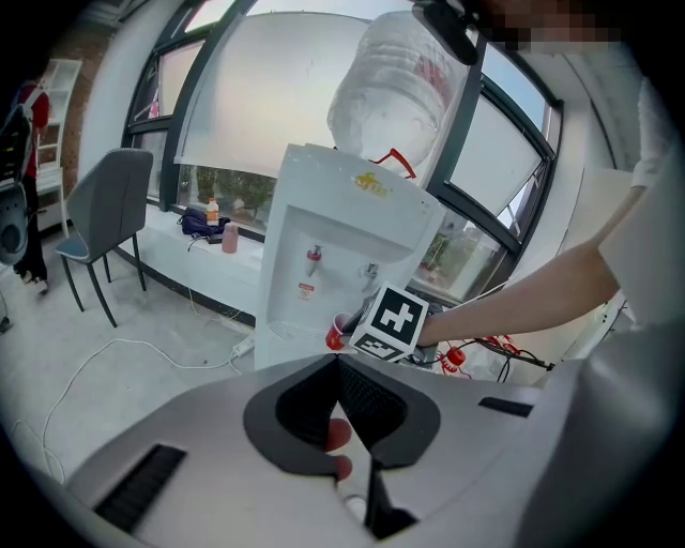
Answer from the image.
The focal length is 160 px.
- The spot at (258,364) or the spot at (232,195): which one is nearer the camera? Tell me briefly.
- Looks like the spot at (258,364).
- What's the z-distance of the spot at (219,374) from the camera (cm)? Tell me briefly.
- The spot at (219,374) sits about 54.7 centimeters away.
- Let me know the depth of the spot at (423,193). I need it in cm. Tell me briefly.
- Roughly 23.5 centimeters from the viewpoint.
